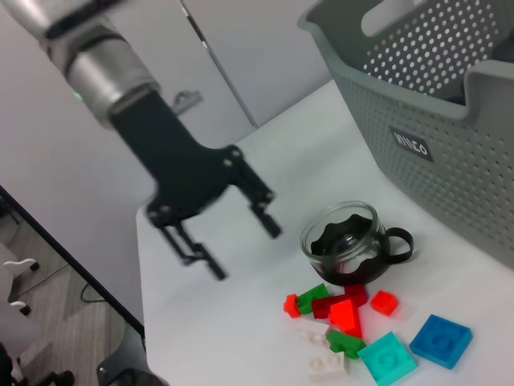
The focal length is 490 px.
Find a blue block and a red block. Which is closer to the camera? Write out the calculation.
Blue block: pixel (442, 341), depth: about 35.0 cm
Red block: pixel (384, 301), depth: about 39.9 cm
Compare the depths: 35.0 < 39.9
Closer: blue block
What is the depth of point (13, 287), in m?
2.903
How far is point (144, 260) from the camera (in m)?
0.679
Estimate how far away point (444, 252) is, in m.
0.421
